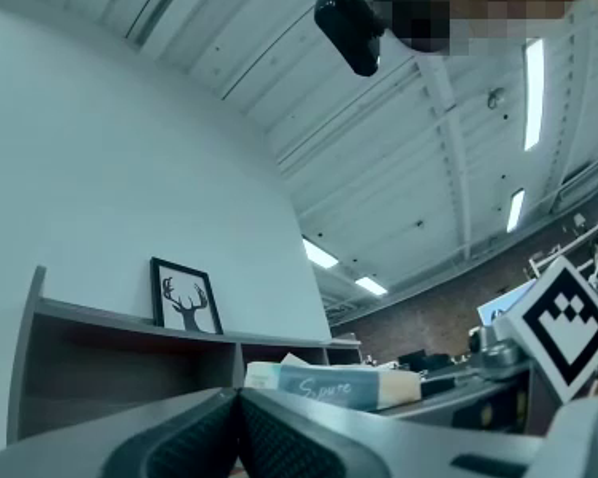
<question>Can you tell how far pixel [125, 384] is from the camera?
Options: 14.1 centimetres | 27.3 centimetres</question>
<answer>27.3 centimetres</answer>
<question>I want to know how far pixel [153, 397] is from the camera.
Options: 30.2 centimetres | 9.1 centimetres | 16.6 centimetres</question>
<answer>30.2 centimetres</answer>
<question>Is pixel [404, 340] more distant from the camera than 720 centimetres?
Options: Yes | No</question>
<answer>No</answer>
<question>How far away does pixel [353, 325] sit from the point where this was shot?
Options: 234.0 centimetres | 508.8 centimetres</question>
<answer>508.8 centimetres</answer>
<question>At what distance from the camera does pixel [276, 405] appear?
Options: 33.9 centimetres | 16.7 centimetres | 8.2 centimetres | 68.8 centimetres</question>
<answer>8.2 centimetres</answer>
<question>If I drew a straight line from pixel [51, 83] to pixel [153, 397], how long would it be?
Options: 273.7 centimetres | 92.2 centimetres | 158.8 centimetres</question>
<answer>92.2 centimetres</answer>
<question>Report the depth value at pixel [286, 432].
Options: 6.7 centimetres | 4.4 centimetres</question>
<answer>6.7 centimetres</answer>
